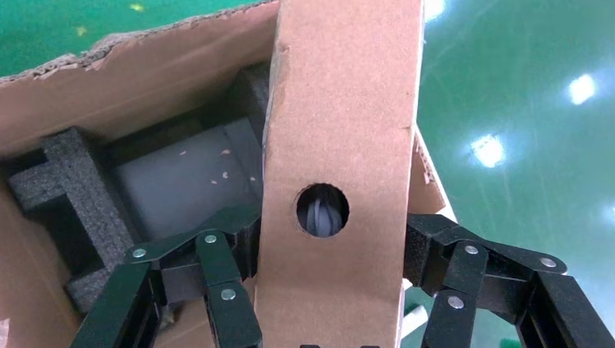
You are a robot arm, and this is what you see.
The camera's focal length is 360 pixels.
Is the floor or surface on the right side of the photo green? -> Yes, it is a shiny green.
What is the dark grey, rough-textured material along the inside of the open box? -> It looks like foam padding.
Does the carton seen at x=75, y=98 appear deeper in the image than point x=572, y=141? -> No.
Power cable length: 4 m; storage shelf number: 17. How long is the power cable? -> 4 m
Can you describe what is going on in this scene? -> A black two-sided gripper is around a narrow brown cardboard box that has a round hole in it. Behind it is a larger open cardboard box with dark foam pieces inside. The surface around them is a shiny green with bright reflections.
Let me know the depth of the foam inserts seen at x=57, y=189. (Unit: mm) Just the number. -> 392
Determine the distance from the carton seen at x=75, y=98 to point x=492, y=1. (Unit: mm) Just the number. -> 706
